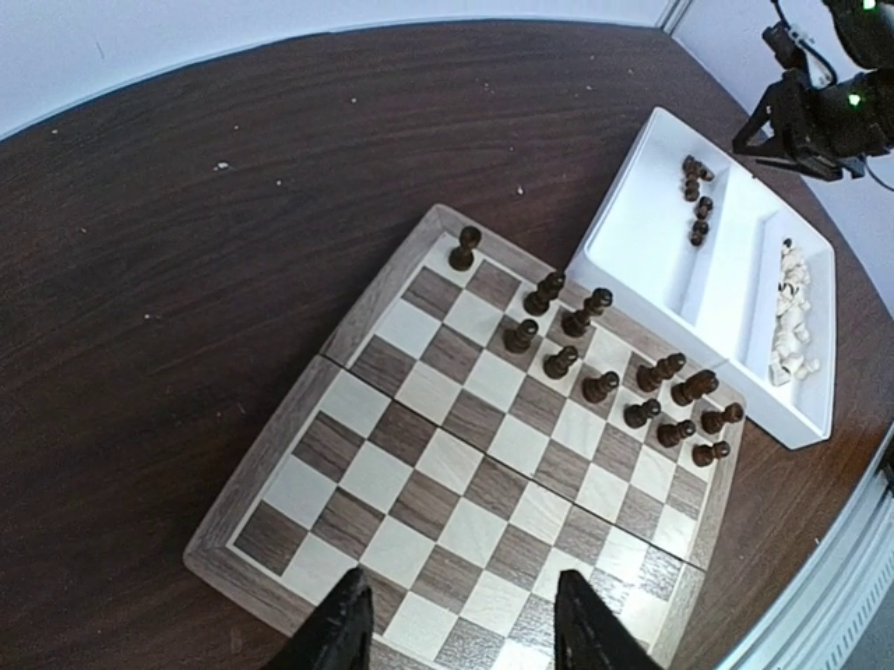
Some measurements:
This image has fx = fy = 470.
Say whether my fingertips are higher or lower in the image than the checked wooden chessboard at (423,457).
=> lower
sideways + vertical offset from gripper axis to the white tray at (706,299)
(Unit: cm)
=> 21.7 cm right, 3.1 cm down
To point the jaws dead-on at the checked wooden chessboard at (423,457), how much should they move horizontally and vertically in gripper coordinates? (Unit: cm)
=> 2.3 cm left, 7.3 cm down
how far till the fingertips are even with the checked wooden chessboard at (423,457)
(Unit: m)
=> roughly 0.145 m
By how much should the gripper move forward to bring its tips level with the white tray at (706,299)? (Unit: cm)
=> roughly 30.8 cm
